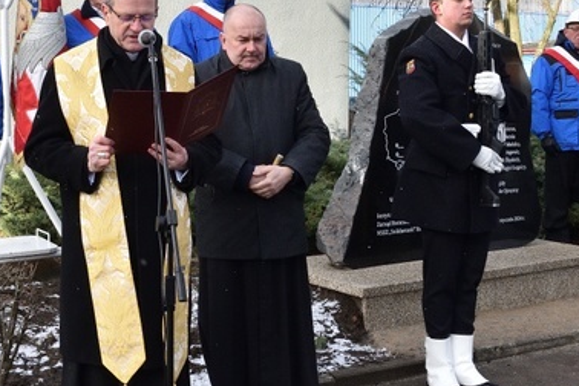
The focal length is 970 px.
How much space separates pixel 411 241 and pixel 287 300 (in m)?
2.59

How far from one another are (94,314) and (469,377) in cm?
239

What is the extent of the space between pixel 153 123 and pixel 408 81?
6.42 feet

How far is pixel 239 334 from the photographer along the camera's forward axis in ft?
15.2

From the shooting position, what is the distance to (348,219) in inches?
262

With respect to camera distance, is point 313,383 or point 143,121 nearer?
point 143,121

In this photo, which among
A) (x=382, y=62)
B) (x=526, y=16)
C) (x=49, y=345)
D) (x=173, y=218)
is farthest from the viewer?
(x=526, y=16)

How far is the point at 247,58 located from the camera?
4.50 meters

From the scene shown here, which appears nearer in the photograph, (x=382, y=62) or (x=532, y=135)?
(x=382, y=62)

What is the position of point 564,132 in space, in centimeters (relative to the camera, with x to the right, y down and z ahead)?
(243, -54, 885)

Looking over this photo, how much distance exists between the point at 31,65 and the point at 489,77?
3039mm

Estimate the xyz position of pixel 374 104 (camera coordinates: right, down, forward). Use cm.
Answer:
(56, -59, 654)

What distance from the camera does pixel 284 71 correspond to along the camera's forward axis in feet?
15.3

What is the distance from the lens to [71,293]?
385 cm

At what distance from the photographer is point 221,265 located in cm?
461

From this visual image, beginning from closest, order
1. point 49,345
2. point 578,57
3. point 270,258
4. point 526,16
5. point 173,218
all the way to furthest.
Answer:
point 173,218 → point 270,258 → point 49,345 → point 578,57 → point 526,16

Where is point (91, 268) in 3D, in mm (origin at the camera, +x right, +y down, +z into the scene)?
(-784, 300, 3815)

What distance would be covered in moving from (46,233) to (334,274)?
2.24 metres

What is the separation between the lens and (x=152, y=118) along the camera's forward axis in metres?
3.54

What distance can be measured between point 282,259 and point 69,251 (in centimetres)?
113

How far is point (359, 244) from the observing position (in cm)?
673

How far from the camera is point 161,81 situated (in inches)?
152

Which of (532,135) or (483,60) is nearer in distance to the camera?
(483,60)
